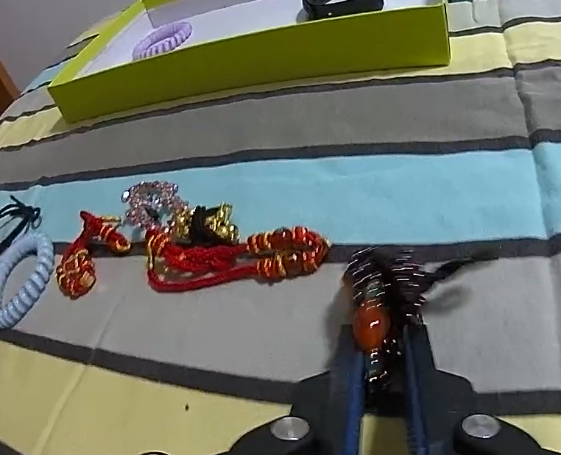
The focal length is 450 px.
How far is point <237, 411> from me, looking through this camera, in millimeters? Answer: 131 mm
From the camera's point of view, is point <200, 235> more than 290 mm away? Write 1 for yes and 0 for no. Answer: 0
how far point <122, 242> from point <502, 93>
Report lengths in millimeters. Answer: 183 mm
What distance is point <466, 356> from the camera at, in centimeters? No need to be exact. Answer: 12 cm
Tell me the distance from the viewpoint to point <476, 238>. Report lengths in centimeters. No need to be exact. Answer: 14 cm
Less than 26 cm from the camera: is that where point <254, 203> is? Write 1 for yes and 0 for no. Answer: 1
